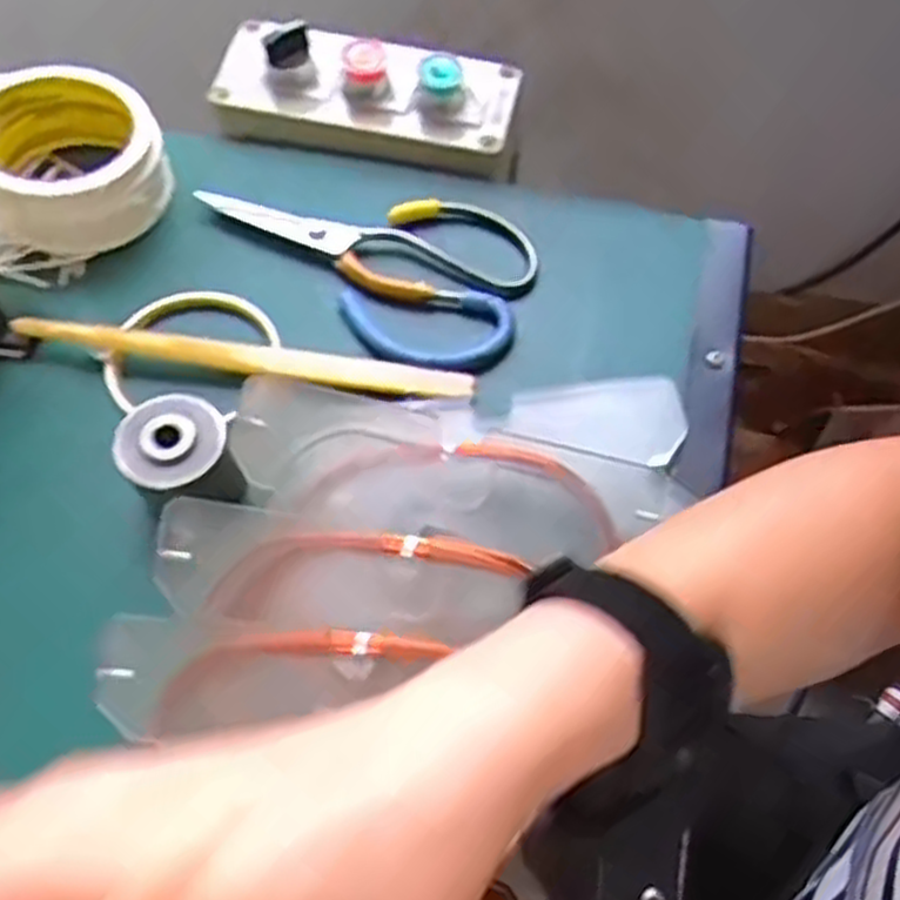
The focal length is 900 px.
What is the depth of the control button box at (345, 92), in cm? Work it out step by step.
Opposite edges: (215, 73), (515, 122)
Actual size ≈ 17.9 cm
Size in the image = √((515 − 215)² + (122 − 73)²) = 304 px
Depth = focal length × actual size ÷ size in the image = 900 × 17.9 ÷ 304 = 53.0 cm
